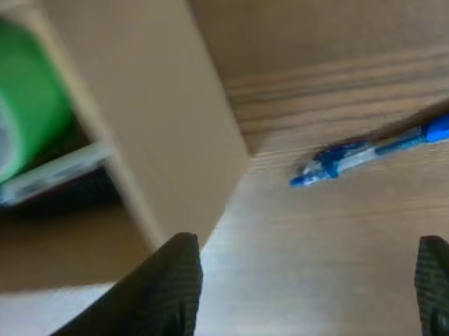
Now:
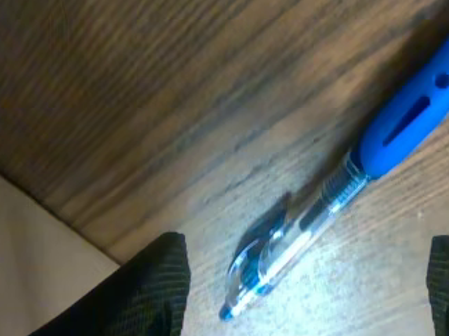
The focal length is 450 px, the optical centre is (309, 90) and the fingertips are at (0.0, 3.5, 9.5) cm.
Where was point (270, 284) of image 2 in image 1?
[339, 174]
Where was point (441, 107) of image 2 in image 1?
out of view
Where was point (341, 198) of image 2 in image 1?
[406, 145]
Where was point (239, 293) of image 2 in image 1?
[318, 174]
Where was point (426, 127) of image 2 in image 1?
out of view
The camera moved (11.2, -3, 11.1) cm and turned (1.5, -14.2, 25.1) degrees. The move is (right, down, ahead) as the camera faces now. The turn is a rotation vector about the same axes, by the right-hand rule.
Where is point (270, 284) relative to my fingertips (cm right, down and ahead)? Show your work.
In image 1: (339, 174)
Lens distortion: small
With the camera's turn undone = (339, 174) rotated by (-1.5, 14.2, -25.1) degrees = (491, 144)
Disparity in x = 491 - 270 = 221 px
Pixels from centre = 491 - 309 = 182 px
Depth = (focal length * move right - pixels from centre * move ahead) / disparity = (450 * 11.2 - 182 * 11.1) / 221 = (5040 - 2020.2) / 221 = 3019.8 / 221 = 13.7 cm
Right of the camera = (x - centre x) * depth / focal length = (270 - 309) * 13.7 / 450 = -1.2 cm
Down from the camera = (y - centre y) * depth / focal length = (284 - 90) * 13.7 / 450 = 5.9 cm
From the fingertips = (right, down, depth) - fingertips = (-1.2, 5.9, 13.7) - (0.0, 3.5, 9.5) = (-1.2, 2.4, 4.2) cm
Between the fingers? no
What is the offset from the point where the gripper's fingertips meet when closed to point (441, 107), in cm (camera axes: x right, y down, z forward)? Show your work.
In image 1: out of view, so can't triangulate
Depth: about 9.7 cm
Right of the camera = (x - centre x) * depth / focal length = (441 - 309) * 9.7 / 450 = 2.8 cm
Down from the camera = (y - centre y) * depth / focal length = (107 - 90) * 9.7 / 450 = 0.4 cm
From the fingertips = (right, down, depth) - fingertips = (2.8, 0.4, 9.7) - (0.0, 3.5, 9.5) = (2.8, -3.1, 0.2) cm
Between the fingers? no
